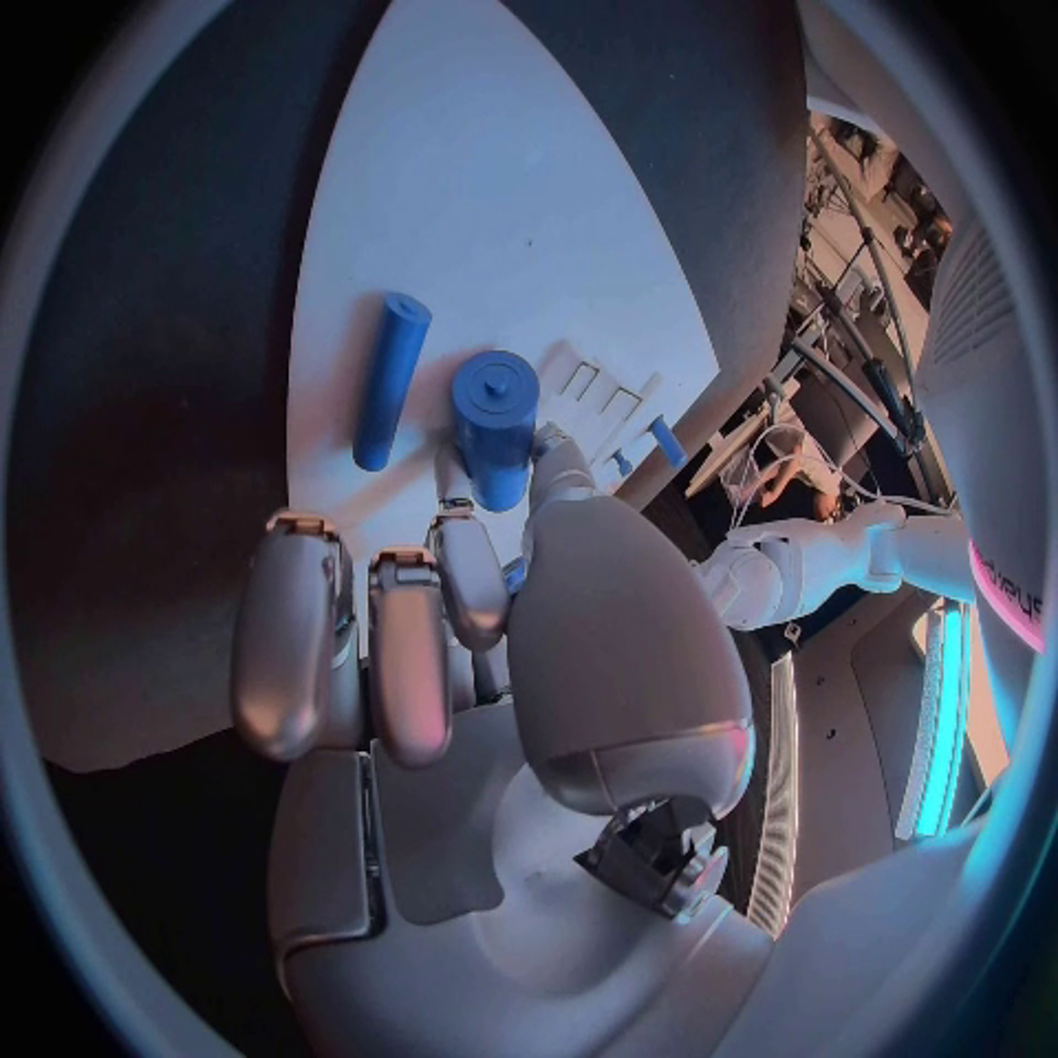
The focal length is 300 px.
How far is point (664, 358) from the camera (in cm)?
19.5
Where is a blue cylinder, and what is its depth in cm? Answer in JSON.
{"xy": [402, 329], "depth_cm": 6.9}
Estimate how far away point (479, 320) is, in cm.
9.7
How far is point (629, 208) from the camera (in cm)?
8.8
